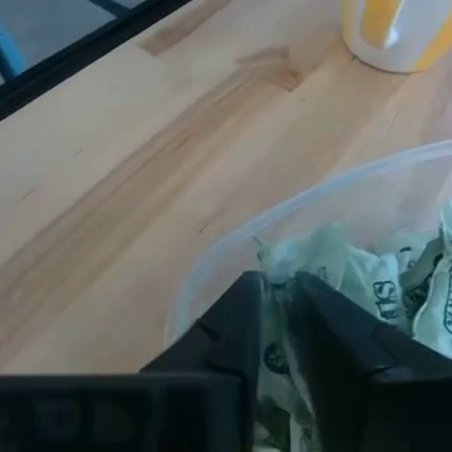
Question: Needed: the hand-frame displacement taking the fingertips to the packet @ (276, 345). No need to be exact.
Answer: 3 millimeters to the left, 9 millimeters down, 10 millimeters back

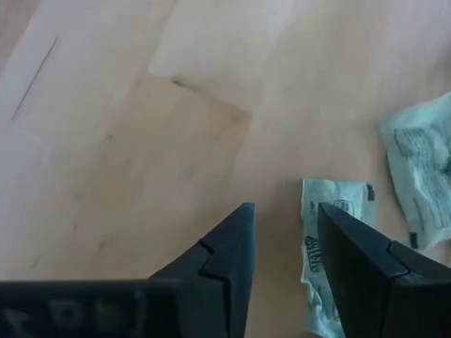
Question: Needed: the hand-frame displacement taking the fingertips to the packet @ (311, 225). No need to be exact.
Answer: 7 millimeters to the right, 2 millimeters down, 0 millimeters back

